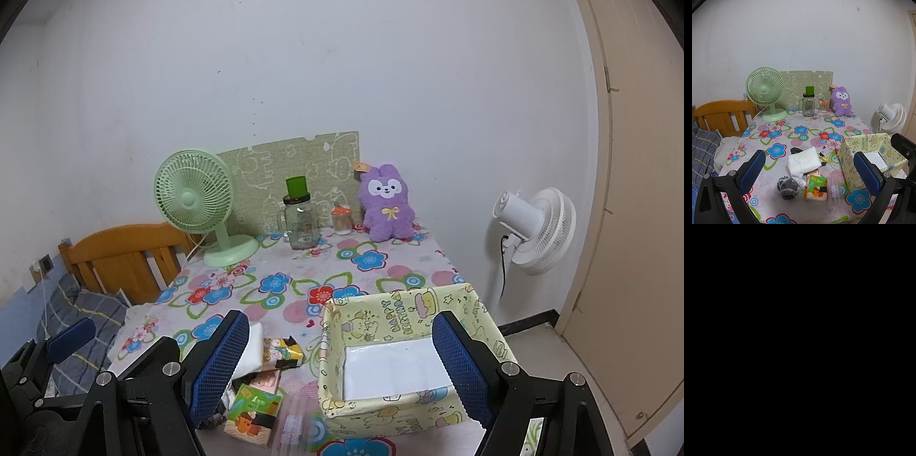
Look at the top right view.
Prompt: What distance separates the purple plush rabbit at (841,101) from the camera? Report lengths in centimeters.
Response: 66.8 centimetres

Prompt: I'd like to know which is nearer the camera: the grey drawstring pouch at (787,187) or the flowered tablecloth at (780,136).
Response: the grey drawstring pouch

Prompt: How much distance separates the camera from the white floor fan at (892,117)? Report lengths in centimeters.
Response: 64.1 centimetres

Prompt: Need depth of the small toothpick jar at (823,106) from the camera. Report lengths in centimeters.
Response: 71.6 centimetres

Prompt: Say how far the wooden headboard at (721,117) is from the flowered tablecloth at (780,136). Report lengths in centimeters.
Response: 69.3 centimetres

